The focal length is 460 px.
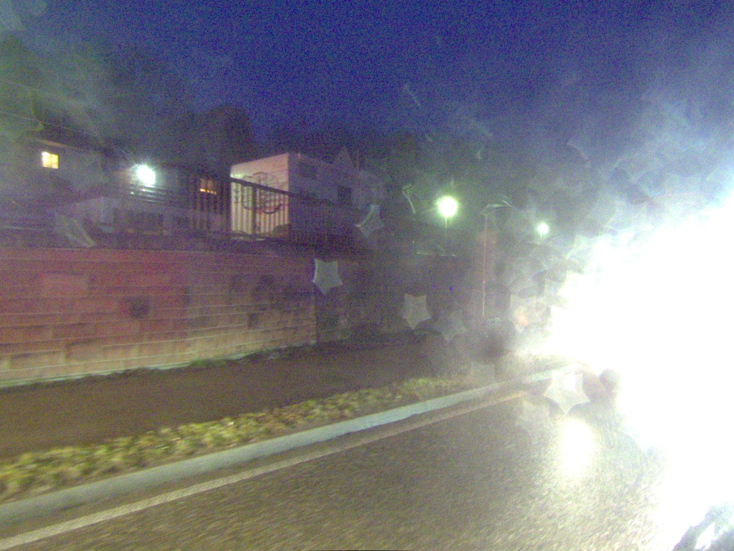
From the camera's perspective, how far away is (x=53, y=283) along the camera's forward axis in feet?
17.8

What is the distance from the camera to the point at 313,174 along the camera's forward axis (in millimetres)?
12871

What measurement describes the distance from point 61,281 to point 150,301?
1.03 m

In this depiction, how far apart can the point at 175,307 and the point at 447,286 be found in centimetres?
1049

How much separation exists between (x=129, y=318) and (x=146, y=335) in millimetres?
305

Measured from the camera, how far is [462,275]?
662 inches

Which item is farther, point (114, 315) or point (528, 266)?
point (528, 266)

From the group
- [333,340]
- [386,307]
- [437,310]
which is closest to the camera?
[333,340]

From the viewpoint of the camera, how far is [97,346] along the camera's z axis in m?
5.72

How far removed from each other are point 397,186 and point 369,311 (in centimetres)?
4089

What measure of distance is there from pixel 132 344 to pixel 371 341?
423cm

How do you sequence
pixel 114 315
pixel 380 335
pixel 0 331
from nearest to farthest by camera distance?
pixel 0 331 < pixel 114 315 < pixel 380 335

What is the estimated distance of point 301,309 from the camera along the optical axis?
8.67m

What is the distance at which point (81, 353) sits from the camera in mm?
5602

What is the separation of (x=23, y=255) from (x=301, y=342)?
4.57m

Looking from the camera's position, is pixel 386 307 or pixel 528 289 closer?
pixel 386 307

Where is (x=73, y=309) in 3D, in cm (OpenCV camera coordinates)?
(-363, 40, 560)

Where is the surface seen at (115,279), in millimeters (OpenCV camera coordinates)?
(-3267, 50, 5883)

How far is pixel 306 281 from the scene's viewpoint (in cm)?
889

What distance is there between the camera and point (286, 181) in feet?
39.4

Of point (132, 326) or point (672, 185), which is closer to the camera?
point (132, 326)

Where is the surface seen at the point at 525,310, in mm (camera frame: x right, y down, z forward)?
(7002, 1491, 20202)

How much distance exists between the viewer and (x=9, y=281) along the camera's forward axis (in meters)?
5.18
